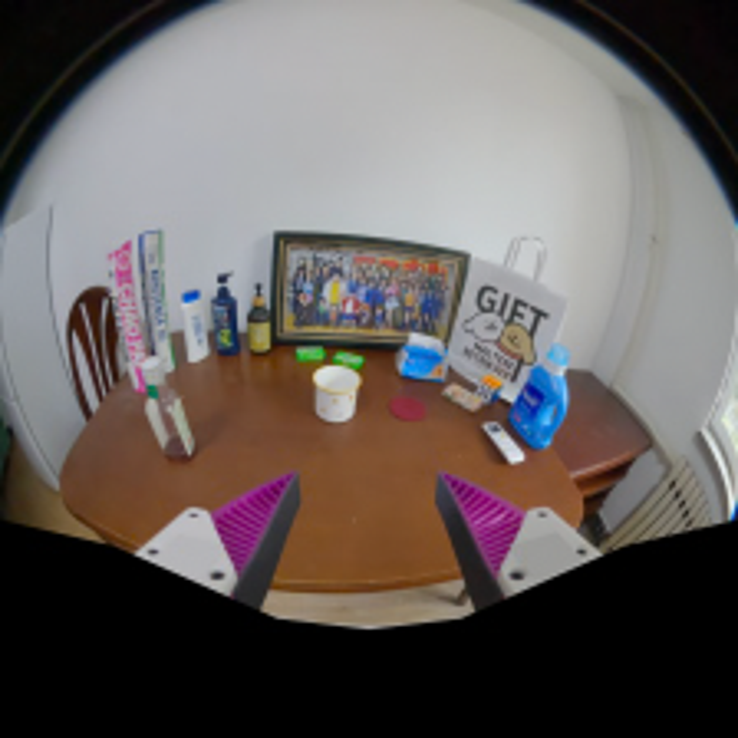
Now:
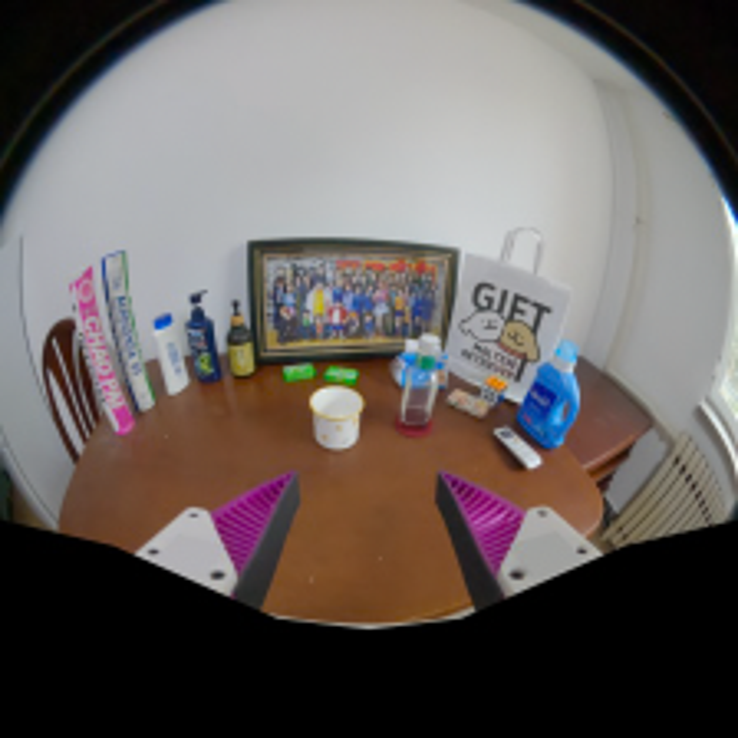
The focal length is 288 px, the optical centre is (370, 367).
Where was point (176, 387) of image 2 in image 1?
[196, 356]
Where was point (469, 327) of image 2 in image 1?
[472, 327]
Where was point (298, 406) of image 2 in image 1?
[305, 383]
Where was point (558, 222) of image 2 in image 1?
[572, 235]
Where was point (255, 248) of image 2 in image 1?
[280, 238]
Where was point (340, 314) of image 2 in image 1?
[354, 305]
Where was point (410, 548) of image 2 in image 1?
[383, 515]
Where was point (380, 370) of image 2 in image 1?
[385, 359]
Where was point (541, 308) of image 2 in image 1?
[539, 313]
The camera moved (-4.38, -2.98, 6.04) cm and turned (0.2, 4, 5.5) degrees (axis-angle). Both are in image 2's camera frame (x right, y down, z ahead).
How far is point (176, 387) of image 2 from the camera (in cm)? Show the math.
Match in image 1: (196, 356)
Lens distortion: too large to triangulate
Depth by eye ≈ 61.4 cm
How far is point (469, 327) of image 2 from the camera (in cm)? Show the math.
Match in image 1: (472, 327)
Lens distortion: small
Without the rotation = (472, 327) rotated by (-0.2, -4, -5.5) degrees = (446, 320)
Shift in x = 446 − 469 = -23 px
Pixels from centre = 446 − 370 = 76 px
Depth = (focal length × move right − pixels from centre × move ahead) ÷ shift = (288 × (-4.38) − 76 × 6.04) ÷ (-23) = (-1261.44 − 459.04) ÷ (-23) = -1720.48 ÷ (-23) = 74.8 cm
